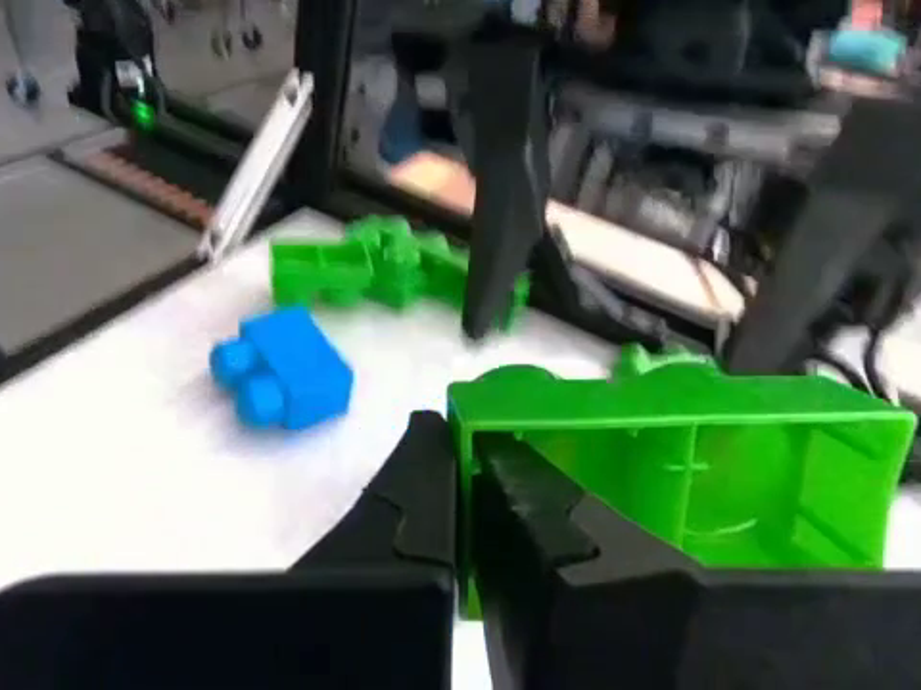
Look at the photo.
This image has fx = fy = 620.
(1) How wide is the blue block near x=279, y=367 from the gripper's point of view?
Solution: ~2.4 inches
(2) Find the depth of the green block near x=747, y=462.
Solution: ~4.3 inches
(3) Estimate the real-world distance between the blue block near x=279, y=367 and the green block near x=747, y=462.
Solution: ~9.7 inches
